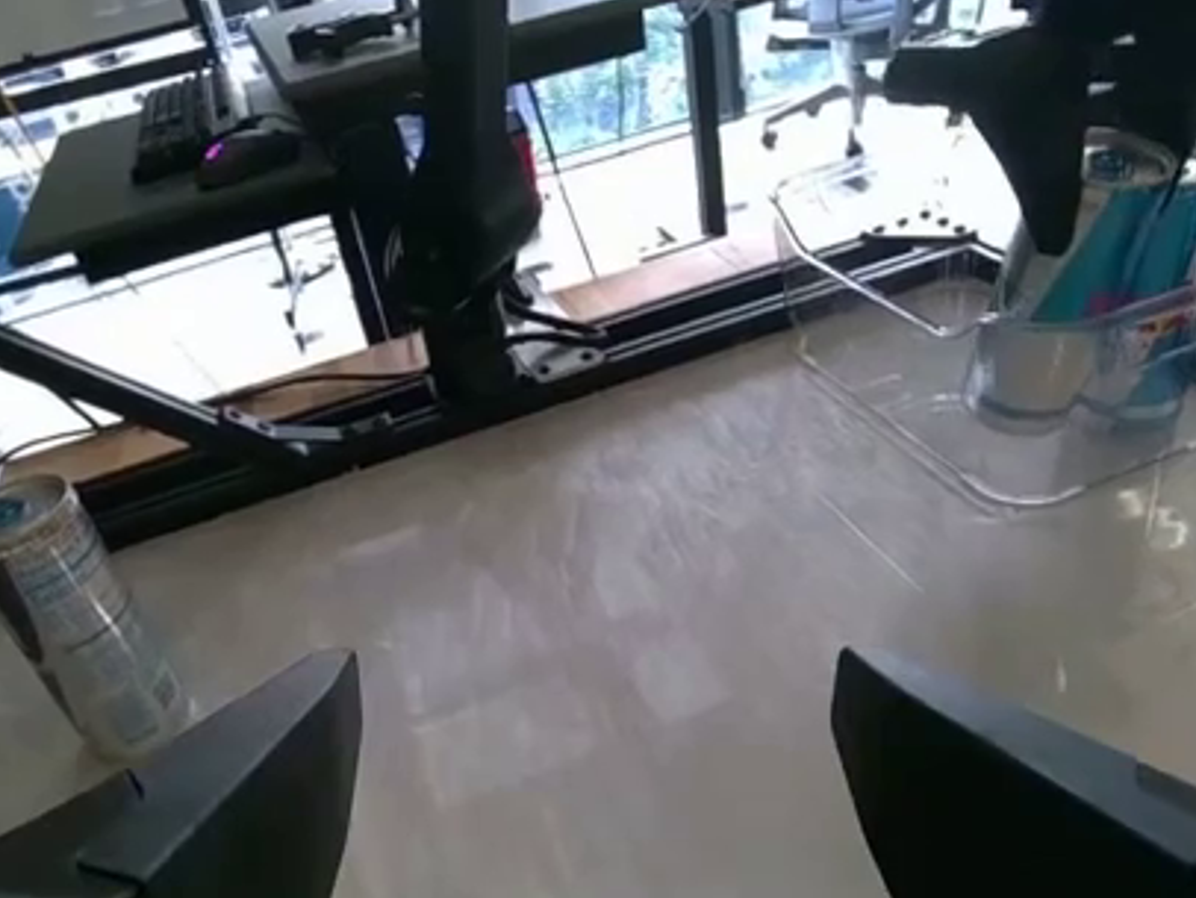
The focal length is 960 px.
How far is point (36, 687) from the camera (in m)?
0.518
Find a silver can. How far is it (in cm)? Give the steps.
Location: (25, 540)
Edge pixels: (22, 648), (124, 590)
Apparent size = sqrt((124 - 22)**2 + (648 - 590)**2) = 117 px
True size ~ 4.8 cm
Distance = focal length * true size / apparent size = 960 * 4.8 / 117 = 39.4 cm
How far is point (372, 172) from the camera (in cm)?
105.1
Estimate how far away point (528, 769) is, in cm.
41.0
